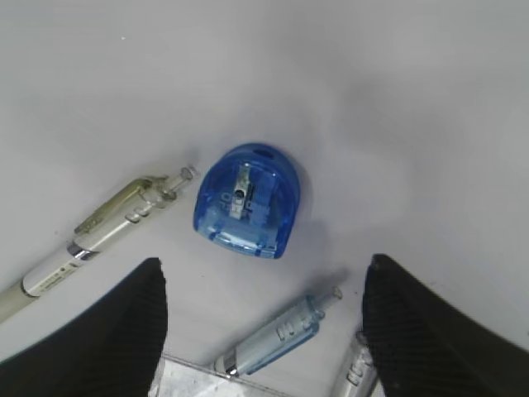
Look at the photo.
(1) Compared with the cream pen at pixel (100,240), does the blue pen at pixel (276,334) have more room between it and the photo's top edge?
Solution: yes
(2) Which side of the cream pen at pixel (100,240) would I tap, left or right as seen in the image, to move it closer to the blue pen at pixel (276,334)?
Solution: left
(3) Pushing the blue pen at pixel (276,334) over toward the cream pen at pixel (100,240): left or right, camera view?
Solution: left
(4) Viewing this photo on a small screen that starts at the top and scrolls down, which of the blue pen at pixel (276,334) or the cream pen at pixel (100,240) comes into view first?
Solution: the cream pen
